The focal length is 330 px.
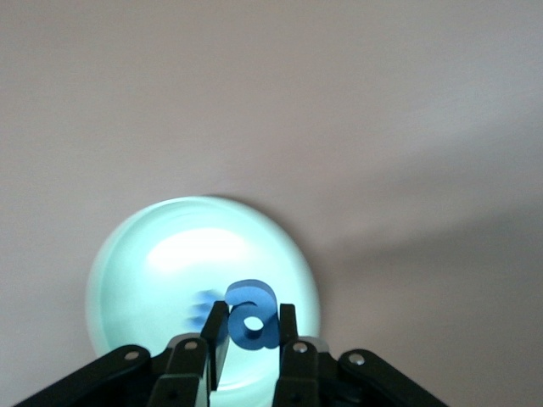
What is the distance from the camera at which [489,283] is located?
0.274m

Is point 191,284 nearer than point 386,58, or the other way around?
point 386,58

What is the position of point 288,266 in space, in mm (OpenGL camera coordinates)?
(12, -50, -278)

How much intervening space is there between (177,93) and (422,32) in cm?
22.0

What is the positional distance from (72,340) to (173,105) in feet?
0.845

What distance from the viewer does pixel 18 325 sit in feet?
1.115

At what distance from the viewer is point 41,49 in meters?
0.324

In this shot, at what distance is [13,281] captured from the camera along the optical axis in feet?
1.111

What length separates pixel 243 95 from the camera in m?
0.297

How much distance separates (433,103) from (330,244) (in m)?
0.148

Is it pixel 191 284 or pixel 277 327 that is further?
pixel 191 284

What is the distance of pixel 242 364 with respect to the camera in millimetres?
298

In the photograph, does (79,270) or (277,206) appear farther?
(79,270)

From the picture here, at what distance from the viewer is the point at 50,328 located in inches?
13.18

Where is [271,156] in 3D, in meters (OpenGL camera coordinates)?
(-0.003, 0.045, -0.295)

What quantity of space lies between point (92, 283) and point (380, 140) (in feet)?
1.005

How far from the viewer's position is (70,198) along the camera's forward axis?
0.325 meters

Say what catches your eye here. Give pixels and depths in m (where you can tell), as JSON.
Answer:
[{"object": "blue a-like letter", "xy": [251, 320]}, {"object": "plate", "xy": [153, 263], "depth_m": 0.308}]
